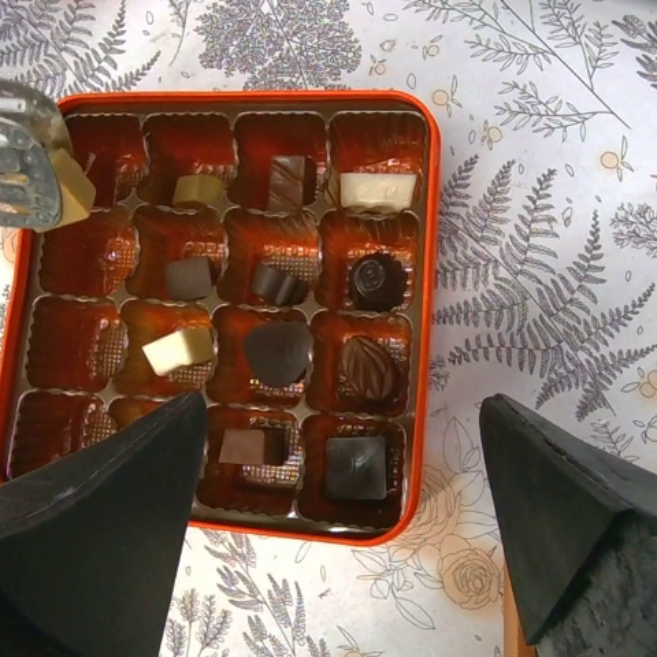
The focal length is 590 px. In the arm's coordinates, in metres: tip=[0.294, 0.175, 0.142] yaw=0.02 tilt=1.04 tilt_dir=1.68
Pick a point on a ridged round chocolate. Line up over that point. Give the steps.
Ridged round chocolate: at (370, 372)
Where the gripper would land: (384, 416)
Offset right in the picture ≈ -0.007 m
Offset up in the picture ≈ 0.020 m
Picture right, in the arm's axes = (cos(yaw), sin(yaw)) = (cos(0.02), sin(0.02)) = (1.000, 0.020)
Picture up, in the arm's axes = (-sin(yaw), cos(yaw)) = (-0.020, 1.000)
Move = offset right × picture right + offset up × picture up = -0.007 × (1.000, 0.020) + 0.020 × (-0.020, 1.000) = (-0.007, 0.020) m
Target = tip + move = (0.294, 0.175) + (-0.007, 0.020) = (0.287, 0.195) m
Distance to move = √((-0.007)² + 0.020²) = 0.021 m
Already lined up (within 0.02 m)? 0.021 ≥ 0.02, so no
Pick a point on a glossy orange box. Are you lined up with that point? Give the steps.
Glossy orange box: at (91, 308)
Where the gripper would land: (384, 416)
Offset right in the picture ≈ -0.139 m
Offset up in the picture ≈ 0.052 m
Picture right, in the arm's axes = (cos(yaw), sin(yaw)) = (cos(0.02), sin(0.02)) = (1.000, 0.020)
Picture up, in the arm's axes = (-sin(yaw), cos(yaw)) = (-0.020, 1.000)
Move = offset right × picture right + offset up × picture up = -0.139 × (1.000, 0.020) + 0.052 × (-0.020, 1.000) = (-0.140, 0.049) m
Target = tip + move = (0.294, 0.175) + (-0.140, 0.049) = (0.154, 0.224) m
Distance to move = √((-0.140)² + 0.049²) = 0.148 m
Lined up (within 0.02 m)? 0.148 ≥ 0.02, so no
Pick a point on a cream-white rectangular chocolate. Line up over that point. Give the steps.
Cream-white rectangular chocolate: at (179, 349)
Where the gripper would land: (384, 416)
Offset right in the picture ≈ -0.090 m
Offset up in the picture ≈ 0.030 m
Picture right, in the arm's axes = (cos(yaw), sin(yaw)) = (cos(0.02), sin(0.02)) = (1.000, 0.020)
Picture up, in the arm's axes = (-sin(yaw), cos(yaw)) = (-0.020, 1.000)
Move = offset right × picture right + offset up × picture up = -0.090 × (1.000, 0.020) + 0.030 × (-0.020, 1.000) = (-0.091, 0.028) m
Target = tip + move = (0.294, 0.175) + (-0.091, 0.028) = (0.203, 0.203) m
Distance to move = √((-0.091)² + 0.028²) = 0.095 m
Already lined up (within 0.02 m)? 0.095 ≥ 0.02, so no
